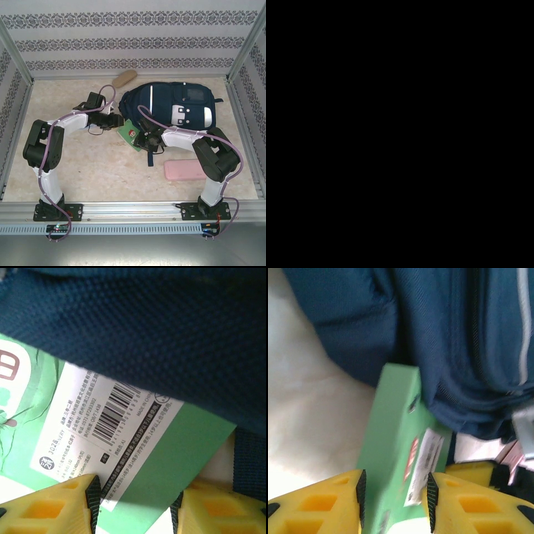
Of the box at [395, 434] and the bag at [456, 340], the one nearer the lens is the box.
When pixel [400, 437] and pixel [490, 292] are compared by distance to the camera, the closer is pixel [400, 437].
The distance between the lens and pixel [425, 422] is 0.15 m.
For pixel [404, 403] versus pixel [474, 343], the deeper object is pixel [474, 343].
Relative to the camera, pixel [516, 311] sits at a depth of 0.15 m.
Measured point to point, the box at [395, 434] and the bag at [456, 340] are 0.07 m apart.
A string stretched from pixel [474, 343] to pixel [404, 403] would measure 0.07 m.
Seen from the camera, pixel [446, 516] lies at a depth of 0.06 m.
